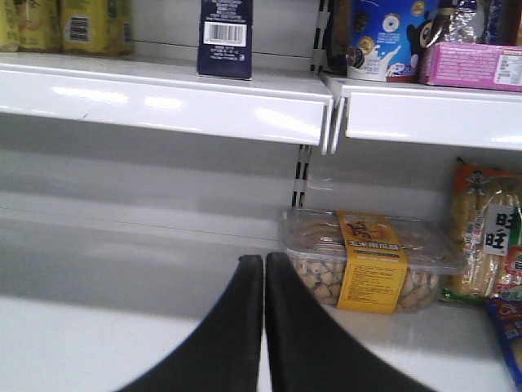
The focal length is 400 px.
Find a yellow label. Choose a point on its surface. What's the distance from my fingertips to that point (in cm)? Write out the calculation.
Where the fingertips would meet: at (260, 283), depth ≈ 12.0 cm
Yellow label: at (376, 269), depth ≈ 49.1 cm
Forward = object depth - fingertip depth = 49.1 - 12.0 = 37.1 cm
Right of the fingertips ≈ 14.1 cm
Down from the fingertips ≈ 7.5 cm
Distance = √(forward² + right² + down²) = √(37.1² + 14.1² + 7.5²) = 40.4 cm
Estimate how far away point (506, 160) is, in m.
0.593
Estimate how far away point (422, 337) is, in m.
0.497
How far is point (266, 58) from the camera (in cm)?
58.3
